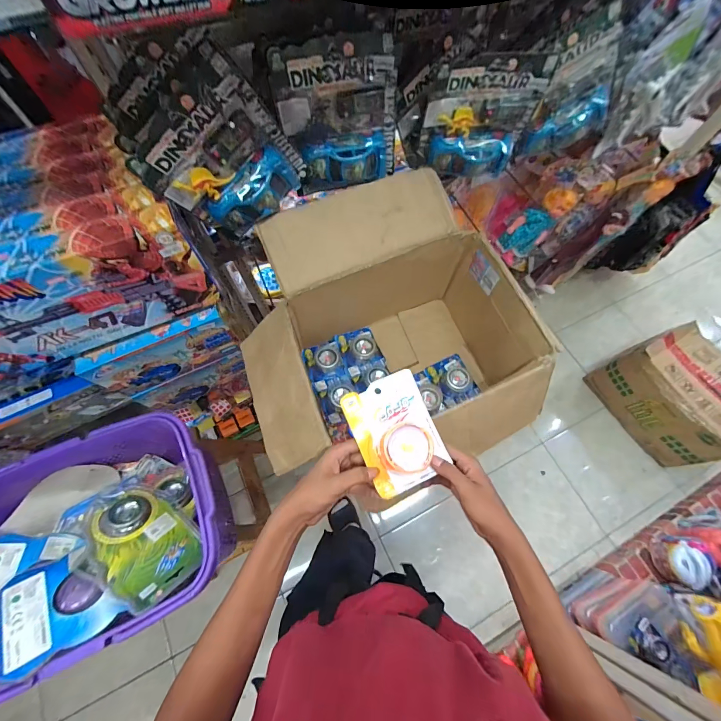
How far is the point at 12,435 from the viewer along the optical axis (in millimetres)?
776

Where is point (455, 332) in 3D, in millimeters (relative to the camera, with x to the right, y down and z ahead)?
(240, -70, 830)

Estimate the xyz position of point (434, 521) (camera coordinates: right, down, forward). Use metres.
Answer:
(0.308, 0.672, 1.369)

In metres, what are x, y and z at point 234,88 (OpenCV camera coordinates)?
(-0.168, -0.364, 0.439)

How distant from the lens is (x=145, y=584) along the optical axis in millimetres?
467

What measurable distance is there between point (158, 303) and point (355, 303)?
1.381 ft

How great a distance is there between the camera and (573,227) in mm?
1215

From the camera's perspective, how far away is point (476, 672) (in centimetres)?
26.3

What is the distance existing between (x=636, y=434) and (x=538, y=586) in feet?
4.715

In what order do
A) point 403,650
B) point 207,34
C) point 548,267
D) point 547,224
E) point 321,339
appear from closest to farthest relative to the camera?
point 403,650 → point 207,34 → point 321,339 → point 547,224 → point 548,267

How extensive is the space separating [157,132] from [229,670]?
2.078 feet

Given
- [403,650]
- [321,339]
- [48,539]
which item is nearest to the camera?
[403,650]

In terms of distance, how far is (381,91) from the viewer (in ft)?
1.767

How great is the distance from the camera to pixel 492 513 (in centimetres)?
39.0

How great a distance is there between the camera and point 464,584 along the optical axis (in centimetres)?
127.4

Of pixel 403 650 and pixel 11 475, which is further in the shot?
pixel 11 475

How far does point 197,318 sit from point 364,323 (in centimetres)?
38.6

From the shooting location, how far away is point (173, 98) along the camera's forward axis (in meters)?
0.426

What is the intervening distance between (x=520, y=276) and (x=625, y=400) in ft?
2.311

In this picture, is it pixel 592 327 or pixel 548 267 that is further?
pixel 592 327

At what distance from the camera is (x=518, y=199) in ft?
3.711

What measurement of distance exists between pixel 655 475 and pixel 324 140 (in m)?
1.771

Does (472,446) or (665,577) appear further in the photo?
(665,577)
